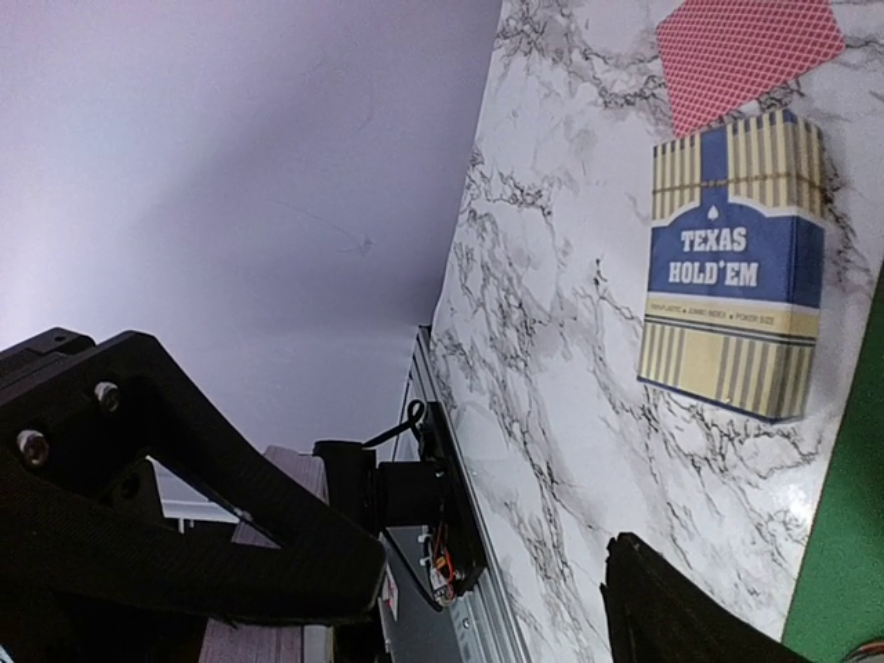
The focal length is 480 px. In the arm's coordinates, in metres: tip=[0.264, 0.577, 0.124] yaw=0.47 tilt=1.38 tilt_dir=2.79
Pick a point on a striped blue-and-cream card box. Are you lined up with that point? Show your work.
Striped blue-and-cream card box: at (738, 234)
Where the gripper would land if it went straight down: (759, 513)
Error right in the picture ≈ 0.027 m, after correcting for the viewing angle (in raw pixels, the point is left of the landing spot)
Error up in the picture ≈ 0.084 m
Picture right, in the arm's axes = (cos(yaw), sin(yaw)) = (cos(0.47), sin(0.47)) = (0.892, 0.453)
Picture up, in the arm's axes = (-sin(yaw), cos(yaw)) = (-0.453, 0.892)
Move = error right × picture right + error up × picture up = 0.027 × (0.892, 0.453) + 0.084 × (-0.453, 0.892) = (-0.014, 0.087) m
Goal = tip + move = (0.264, 0.577) + (-0.014, 0.087) = (0.250, 0.664) m
Length of the move = √((-0.014)² + 0.087²) = 0.088 m
Lined up (within 0.02 m)? 0.088 ≥ 0.02, so no
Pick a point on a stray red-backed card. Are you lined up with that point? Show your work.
Stray red-backed card: at (728, 51)
Where the gripper would land if it went straight down: (759, 513)
Error right in the picture ≈ 0.045 m, after correcting for the viewing angle (in raw pixels, the point is left of the landing spot)
Error up in the picture ≈ 0.161 m
Picture right, in the arm's axes = (cos(yaw), sin(yaw)) = (cos(0.47), sin(0.47)) = (0.892, 0.453)
Picture up, in the arm's axes = (-sin(yaw), cos(yaw)) = (-0.453, 0.892)
Move = error right × picture right + error up × picture up = 0.045 × (0.892, 0.453) + 0.161 × (-0.453, 0.892) = (-0.033, 0.164) m
Goal = tip + move = (0.264, 0.577) + (-0.033, 0.164) = (0.231, 0.741) m
Length of the move = √((-0.033)² + 0.164²) = 0.167 m
Lined up (within 0.02 m)? 0.167 ≥ 0.02, so no
